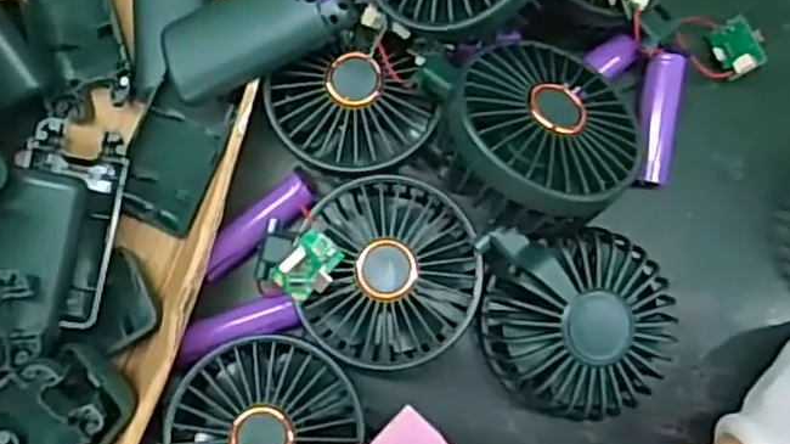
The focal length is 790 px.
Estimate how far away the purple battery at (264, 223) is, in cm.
39.0
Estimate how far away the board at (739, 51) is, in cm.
40.9
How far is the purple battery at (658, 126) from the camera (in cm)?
40.5
